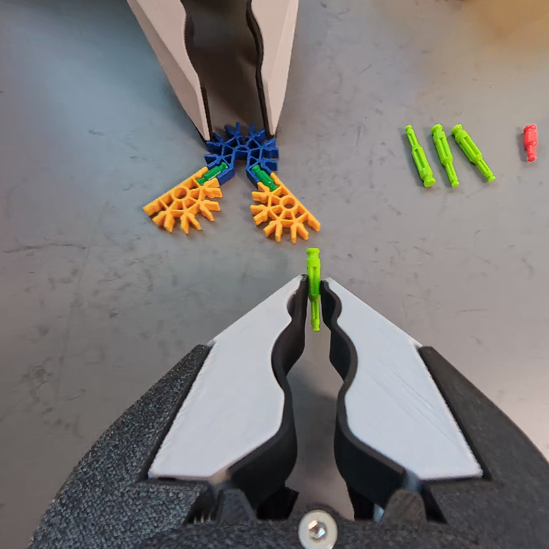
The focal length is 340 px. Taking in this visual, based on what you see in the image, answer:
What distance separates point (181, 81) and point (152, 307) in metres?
0.107

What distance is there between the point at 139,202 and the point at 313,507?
167 mm

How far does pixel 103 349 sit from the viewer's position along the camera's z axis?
0.525 ft

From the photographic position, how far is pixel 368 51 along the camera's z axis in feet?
0.710

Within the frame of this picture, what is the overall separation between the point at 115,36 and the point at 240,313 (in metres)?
0.181

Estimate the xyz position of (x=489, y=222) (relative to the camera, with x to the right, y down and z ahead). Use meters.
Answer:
(0.116, -0.027, 0.172)

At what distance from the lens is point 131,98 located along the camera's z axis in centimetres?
21.0

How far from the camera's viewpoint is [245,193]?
0.186 m

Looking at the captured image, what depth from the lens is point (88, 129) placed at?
0.669 feet

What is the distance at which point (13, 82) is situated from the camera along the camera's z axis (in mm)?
217

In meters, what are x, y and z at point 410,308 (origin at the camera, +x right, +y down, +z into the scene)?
(0.068, 0.018, 0.158)

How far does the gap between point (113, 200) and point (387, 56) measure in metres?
0.179

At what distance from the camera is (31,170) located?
0.196m

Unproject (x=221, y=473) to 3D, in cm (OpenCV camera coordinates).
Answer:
(-1.0, 3.8, 6.1)

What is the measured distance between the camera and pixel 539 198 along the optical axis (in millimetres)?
175

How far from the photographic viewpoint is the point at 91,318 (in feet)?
0.543
